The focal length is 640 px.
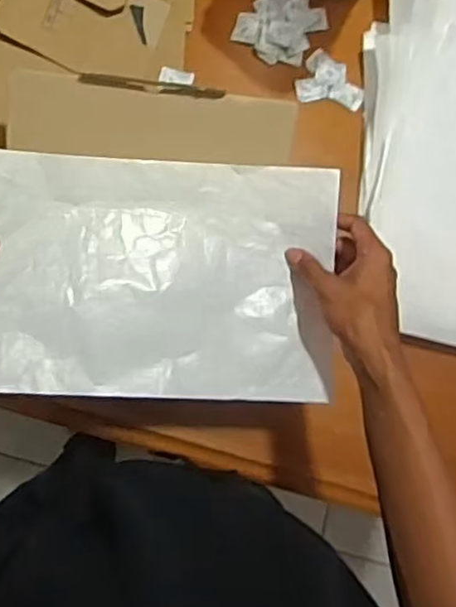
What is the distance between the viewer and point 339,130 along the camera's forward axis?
79.4 cm

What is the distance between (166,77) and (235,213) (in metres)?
0.260

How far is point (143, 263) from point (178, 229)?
0.045 metres

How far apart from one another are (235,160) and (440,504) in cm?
33.2

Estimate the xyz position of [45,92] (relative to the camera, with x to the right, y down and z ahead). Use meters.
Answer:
(-0.174, -0.203, 0.575)

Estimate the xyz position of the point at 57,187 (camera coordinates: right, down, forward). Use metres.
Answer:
(-0.156, -0.107, 0.560)

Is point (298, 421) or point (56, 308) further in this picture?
point (298, 421)

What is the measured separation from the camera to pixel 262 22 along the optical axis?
0.780 m

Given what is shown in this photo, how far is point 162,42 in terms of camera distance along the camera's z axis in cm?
75.2

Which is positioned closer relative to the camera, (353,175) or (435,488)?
(435,488)

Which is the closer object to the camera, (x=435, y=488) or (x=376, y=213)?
(x=435, y=488)

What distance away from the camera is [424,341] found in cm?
79.0

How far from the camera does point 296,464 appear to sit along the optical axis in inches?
30.46

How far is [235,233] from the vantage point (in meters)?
0.604

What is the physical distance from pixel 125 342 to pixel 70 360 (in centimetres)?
5.2

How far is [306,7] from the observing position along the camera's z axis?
786mm

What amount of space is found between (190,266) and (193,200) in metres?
0.061

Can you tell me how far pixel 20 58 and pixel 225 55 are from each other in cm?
25.4

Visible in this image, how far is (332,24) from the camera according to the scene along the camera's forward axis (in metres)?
0.809

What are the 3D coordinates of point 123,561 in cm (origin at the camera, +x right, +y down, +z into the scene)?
(-6.8, 15.8, 41.6)

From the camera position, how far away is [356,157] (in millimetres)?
789
